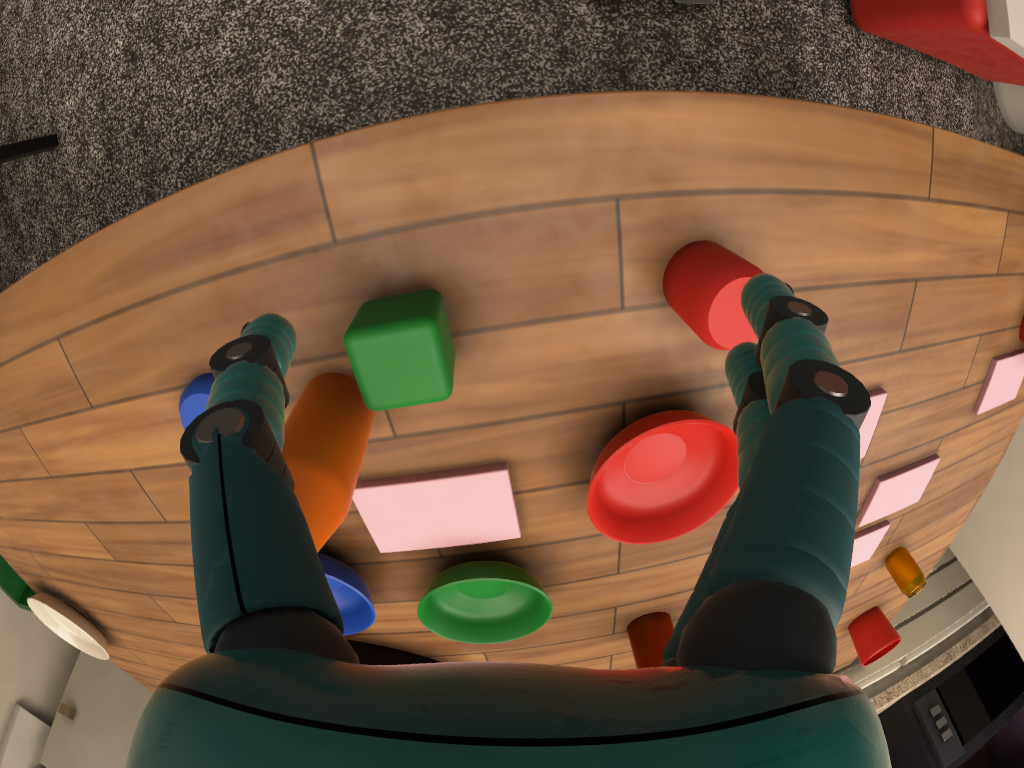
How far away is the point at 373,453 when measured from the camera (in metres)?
0.365

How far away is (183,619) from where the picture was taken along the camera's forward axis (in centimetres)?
52.3

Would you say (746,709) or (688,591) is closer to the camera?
(746,709)

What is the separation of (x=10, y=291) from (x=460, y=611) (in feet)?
1.964

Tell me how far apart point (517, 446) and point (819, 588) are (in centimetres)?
33.5

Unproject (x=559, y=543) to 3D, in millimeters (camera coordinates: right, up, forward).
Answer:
(48, -161, 442)

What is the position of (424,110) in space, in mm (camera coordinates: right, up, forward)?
(-193, 602, 871)

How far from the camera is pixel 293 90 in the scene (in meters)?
0.807

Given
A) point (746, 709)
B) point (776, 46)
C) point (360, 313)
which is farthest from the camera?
point (776, 46)

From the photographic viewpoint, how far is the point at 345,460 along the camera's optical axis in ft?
0.858

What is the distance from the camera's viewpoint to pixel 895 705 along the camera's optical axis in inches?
46.13

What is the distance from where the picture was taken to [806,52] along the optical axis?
79.3cm

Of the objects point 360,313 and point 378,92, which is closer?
point 360,313

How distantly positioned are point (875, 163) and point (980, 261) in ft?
0.762

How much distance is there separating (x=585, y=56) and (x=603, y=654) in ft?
3.802

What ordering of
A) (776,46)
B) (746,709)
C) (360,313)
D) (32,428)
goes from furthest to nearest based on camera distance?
(776,46), (32,428), (360,313), (746,709)

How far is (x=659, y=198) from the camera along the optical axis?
273mm

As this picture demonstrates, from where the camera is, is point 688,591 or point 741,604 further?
point 688,591

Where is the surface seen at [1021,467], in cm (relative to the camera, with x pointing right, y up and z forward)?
(170.3, -27.9, 81.8)

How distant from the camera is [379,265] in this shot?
0.284 m

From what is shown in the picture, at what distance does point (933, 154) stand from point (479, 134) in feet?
1.307

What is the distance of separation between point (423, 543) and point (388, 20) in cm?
101.7

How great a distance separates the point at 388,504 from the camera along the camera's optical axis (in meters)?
0.381
